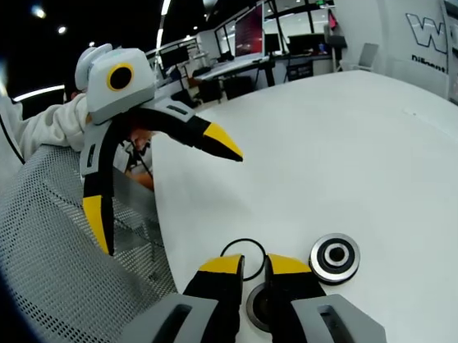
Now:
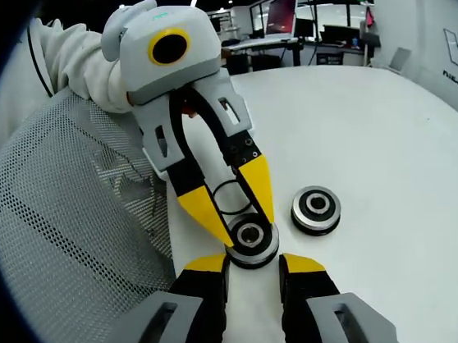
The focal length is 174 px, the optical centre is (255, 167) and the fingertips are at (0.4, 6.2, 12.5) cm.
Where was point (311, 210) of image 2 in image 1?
[331, 264]
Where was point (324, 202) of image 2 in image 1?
[343, 251]
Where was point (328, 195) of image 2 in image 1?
[346, 243]
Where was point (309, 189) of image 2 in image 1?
[326, 238]
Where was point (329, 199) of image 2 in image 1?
[347, 247]
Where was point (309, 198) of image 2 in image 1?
[328, 251]
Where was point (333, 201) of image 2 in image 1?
[352, 248]
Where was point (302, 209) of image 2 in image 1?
[321, 264]
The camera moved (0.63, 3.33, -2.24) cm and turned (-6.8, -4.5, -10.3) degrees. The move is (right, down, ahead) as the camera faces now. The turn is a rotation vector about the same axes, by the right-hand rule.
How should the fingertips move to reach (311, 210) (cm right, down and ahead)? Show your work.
Same point in image 1: (331, 264)
Lens distortion: too large to triangulate
Estimated depth ≈ 13.1 cm
Right of the camera ≈ 4.5 cm
Down from the camera ≈ 3.4 cm
From the fingertips = (right, down, depth) − fingertips = (4.5, 3.4, 13.1) − (0.4, 6.2, 12.5) = (4.1, -2.8, 0.6) cm
Is that point where the fingertips would close? no
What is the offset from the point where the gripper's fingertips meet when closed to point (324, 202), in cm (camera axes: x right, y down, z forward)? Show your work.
Same point in image 1: (343, 251)
Lens distortion: too large to triangulate
Estimated depth ≈ 13.4 cm
Right of the camera ≈ 5.7 cm
Down from the camera ≈ 2.9 cm
From the fingertips = (right, down, depth) − fingertips = (5.7, 2.9, 13.4) − (0.4, 6.2, 12.5) = (5.3, -3.3, 0.9) cm
Is that point where the fingertips would close? no
